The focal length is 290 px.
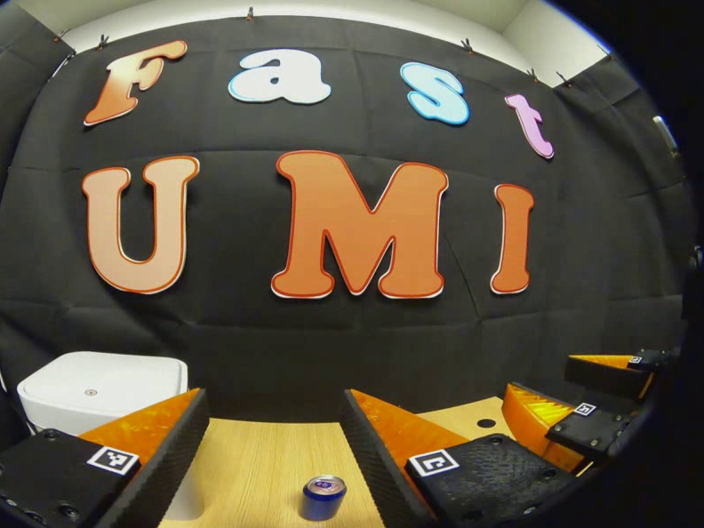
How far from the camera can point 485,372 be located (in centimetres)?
71.2

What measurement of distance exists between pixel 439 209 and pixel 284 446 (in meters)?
0.727

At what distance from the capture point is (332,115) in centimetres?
57.7

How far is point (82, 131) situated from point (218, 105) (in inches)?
16.87

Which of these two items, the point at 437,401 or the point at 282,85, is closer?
the point at 282,85

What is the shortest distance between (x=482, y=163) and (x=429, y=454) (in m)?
0.747

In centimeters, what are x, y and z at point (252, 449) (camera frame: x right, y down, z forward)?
(-19.9, 51.2, 52.0)

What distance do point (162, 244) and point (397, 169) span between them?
546mm

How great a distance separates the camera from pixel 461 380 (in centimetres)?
69.2

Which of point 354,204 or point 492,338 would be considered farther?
point 492,338

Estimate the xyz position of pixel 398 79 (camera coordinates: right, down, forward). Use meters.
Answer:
(0.166, -0.544, 0.607)

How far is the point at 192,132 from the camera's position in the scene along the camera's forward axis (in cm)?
51.2

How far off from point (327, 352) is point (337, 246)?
261mm

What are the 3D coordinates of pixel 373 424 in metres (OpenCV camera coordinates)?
(0.015, 0.082, 0.112)

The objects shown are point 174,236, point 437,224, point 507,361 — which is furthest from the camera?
point 507,361

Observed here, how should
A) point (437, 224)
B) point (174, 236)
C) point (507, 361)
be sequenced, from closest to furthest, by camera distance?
1. point (174, 236)
2. point (437, 224)
3. point (507, 361)

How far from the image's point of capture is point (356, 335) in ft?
1.998

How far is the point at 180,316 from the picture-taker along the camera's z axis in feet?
1.737

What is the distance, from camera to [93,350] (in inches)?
18.28

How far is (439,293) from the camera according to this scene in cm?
62.8

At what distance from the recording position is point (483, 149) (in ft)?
2.138

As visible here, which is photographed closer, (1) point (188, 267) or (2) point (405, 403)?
(1) point (188, 267)

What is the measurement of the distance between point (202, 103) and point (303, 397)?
2.788 feet
